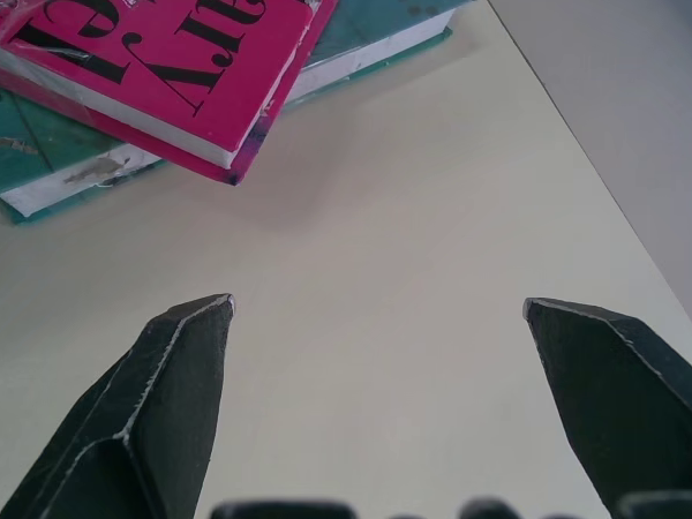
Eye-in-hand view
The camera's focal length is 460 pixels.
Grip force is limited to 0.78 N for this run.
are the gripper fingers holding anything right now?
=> No, there's nothing between the fingers.
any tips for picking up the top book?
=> Grip it closed, mind the worn corners.
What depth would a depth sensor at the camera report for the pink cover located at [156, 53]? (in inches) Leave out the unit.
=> 6.4
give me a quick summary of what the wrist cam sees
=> A pink book with black lettering lies on top of a teal one on a pale surface, with two dark gripper fingers open in the foreground.
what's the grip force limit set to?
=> The grip force limit is 0.78 N.
